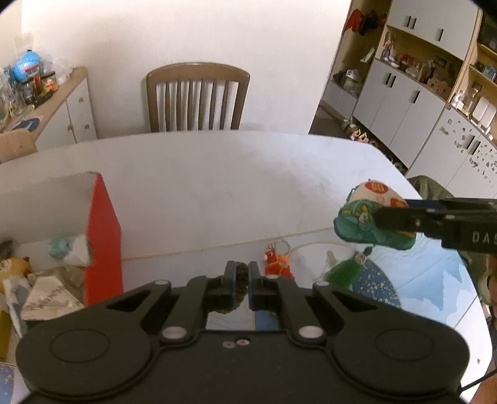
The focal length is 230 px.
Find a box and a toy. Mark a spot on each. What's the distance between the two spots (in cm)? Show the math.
Box: pixel (71, 205), depth ~ 24.4 cm
Toy: pixel (278, 264), depth ~ 30.2 cm
Difference across the image ~ 28.4 cm
Depth difference = 30.2 - 24.4 = 5.8 cm
Straight-line distance = sqrt(difference across the image**2 + depth difference**2) = sqrt(28.4**2 + 5.8**2) = 29.0 cm
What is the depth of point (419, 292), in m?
0.316
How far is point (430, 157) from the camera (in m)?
1.543
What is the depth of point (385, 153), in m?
2.100
